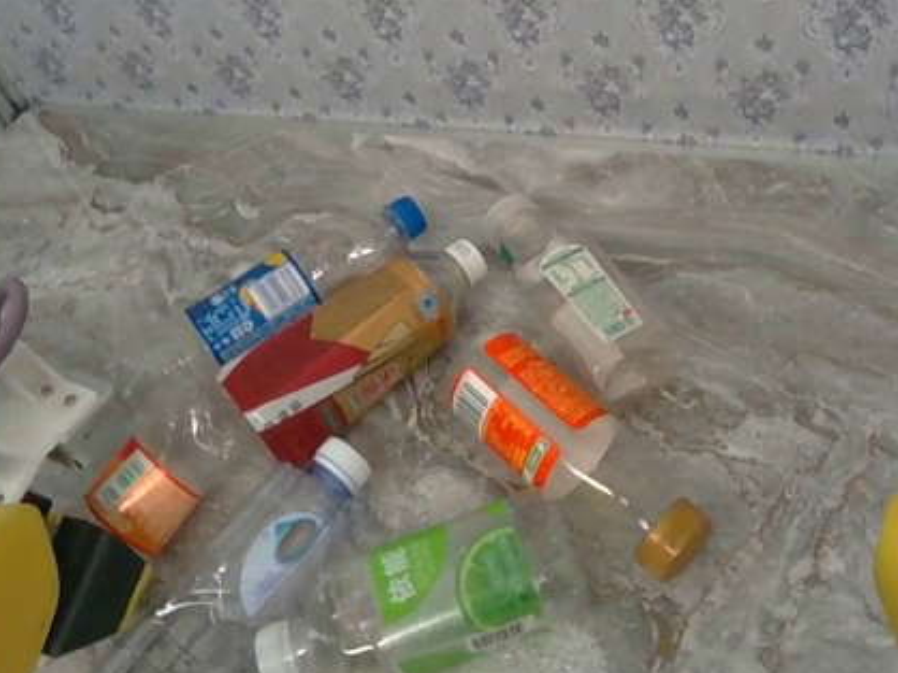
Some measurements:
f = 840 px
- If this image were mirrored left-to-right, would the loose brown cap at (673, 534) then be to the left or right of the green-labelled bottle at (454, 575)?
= left
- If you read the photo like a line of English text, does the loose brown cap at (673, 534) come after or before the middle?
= after
